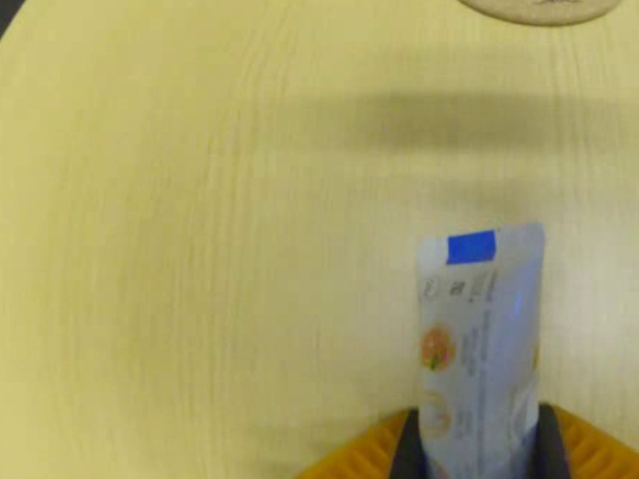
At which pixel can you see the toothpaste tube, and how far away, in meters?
[478, 368], 0.107 meters

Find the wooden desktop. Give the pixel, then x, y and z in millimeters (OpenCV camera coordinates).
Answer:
[211,169], at (-50, -34, 198)

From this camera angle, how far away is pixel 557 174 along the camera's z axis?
5.90 inches

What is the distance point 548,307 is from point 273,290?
104 mm

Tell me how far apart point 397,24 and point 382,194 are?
92mm

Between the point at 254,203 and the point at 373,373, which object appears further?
the point at 254,203

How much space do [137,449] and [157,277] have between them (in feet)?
0.32

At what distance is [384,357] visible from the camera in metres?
0.16

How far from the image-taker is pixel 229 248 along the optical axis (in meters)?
0.19

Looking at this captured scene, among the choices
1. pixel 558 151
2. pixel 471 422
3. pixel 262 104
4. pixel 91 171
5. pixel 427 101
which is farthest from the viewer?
pixel 91 171

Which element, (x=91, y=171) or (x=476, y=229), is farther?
(x=91, y=171)

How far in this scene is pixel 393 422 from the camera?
0.462 ft

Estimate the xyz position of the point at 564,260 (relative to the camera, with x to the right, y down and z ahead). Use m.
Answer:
(0.086, 0.009, 0.144)

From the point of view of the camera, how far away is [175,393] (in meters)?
0.19

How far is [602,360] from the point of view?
0.13 metres

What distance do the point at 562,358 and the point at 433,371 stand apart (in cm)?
6.0

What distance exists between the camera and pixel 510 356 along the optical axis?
4.18 inches

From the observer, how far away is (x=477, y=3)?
0.17 metres

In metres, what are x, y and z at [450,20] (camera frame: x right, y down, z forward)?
(0.051, -0.112, 0.176)
